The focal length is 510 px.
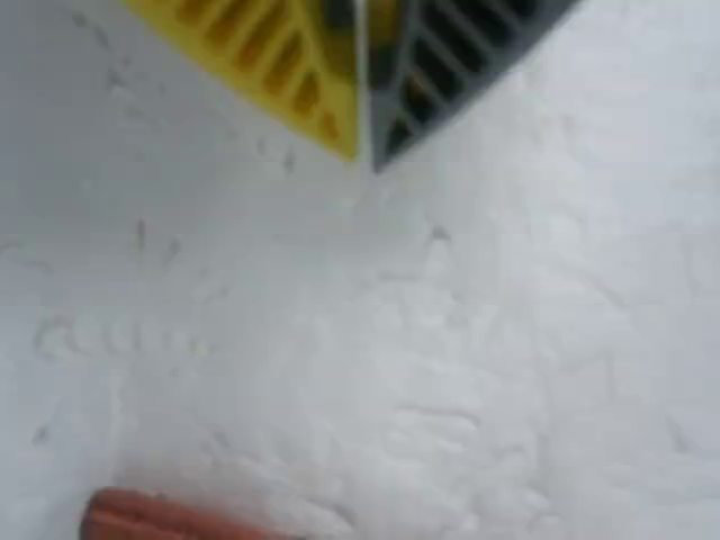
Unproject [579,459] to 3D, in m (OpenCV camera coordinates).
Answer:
(0.062, 0.052, 0.137)

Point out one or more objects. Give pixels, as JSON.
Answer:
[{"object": "bolt", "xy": [145, 520]}]

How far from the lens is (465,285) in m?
0.143

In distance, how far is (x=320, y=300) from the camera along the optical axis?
5.65 inches

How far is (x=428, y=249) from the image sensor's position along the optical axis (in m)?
0.144

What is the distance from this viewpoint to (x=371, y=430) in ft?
0.454

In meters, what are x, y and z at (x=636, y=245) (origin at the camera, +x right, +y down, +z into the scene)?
(0.081, -0.005, 0.144)

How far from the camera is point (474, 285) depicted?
0.143 m

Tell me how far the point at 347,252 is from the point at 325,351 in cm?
2.8

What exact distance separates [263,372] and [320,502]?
1.45 inches

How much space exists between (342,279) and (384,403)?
3.6 cm

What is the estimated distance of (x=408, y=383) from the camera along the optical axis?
0.140 m

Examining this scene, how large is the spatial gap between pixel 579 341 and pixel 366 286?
60 millimetres

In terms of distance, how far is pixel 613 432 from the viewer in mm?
137

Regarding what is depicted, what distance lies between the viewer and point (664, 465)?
0.446ft
